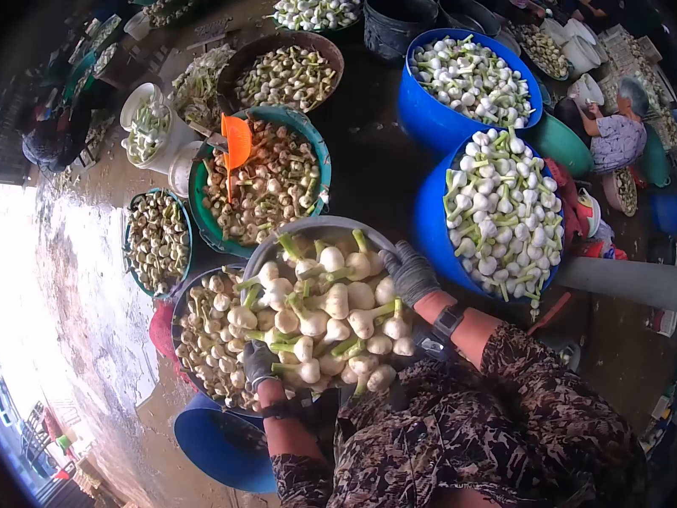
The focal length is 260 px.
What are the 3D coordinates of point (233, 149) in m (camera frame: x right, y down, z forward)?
(-0.339, -0.333, 0.739)

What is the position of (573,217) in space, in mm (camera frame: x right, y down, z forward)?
(943, -154, 721)

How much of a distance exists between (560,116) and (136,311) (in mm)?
2822

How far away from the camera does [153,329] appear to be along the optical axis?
1093 millimetres

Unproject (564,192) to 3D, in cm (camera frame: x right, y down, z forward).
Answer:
(95.7, -27.2, 77.0)

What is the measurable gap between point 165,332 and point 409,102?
5.067ft

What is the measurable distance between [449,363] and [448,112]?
0.799 meters

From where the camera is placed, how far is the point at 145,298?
1278 mm

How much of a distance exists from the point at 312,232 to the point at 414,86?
71.5 centimetres

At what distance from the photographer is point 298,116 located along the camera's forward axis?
0.808m

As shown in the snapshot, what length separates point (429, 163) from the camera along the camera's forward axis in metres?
1.077

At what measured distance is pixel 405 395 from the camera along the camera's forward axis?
0.421 metres

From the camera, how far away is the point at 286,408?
396 millimetres

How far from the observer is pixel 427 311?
401 mm

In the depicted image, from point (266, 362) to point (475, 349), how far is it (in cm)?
36.9

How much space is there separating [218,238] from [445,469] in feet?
2.905

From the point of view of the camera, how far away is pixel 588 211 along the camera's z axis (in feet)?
2.465

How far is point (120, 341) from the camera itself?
1.356m
